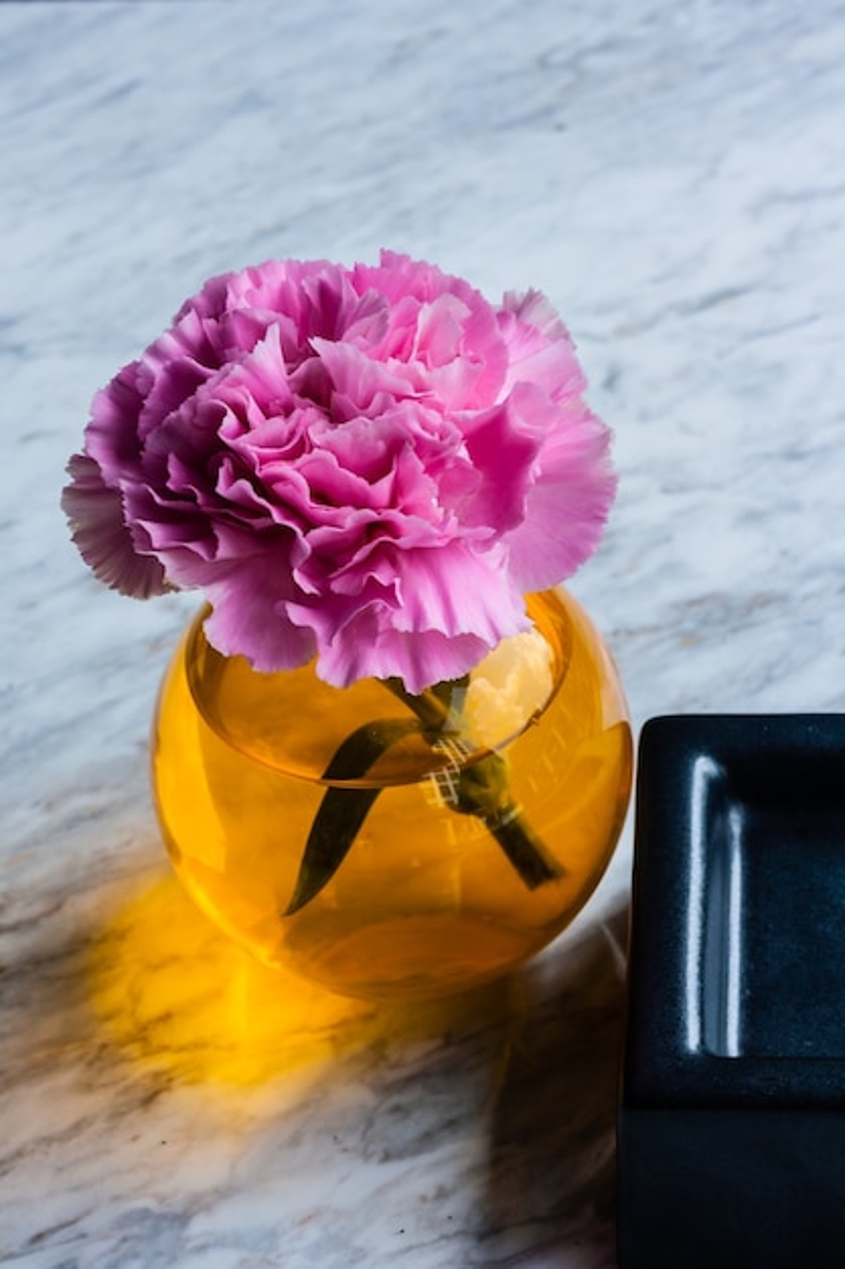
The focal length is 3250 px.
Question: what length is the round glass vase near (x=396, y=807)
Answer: 2.9 in

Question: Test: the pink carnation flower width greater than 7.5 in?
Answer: nope

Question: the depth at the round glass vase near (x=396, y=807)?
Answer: 20.3 in

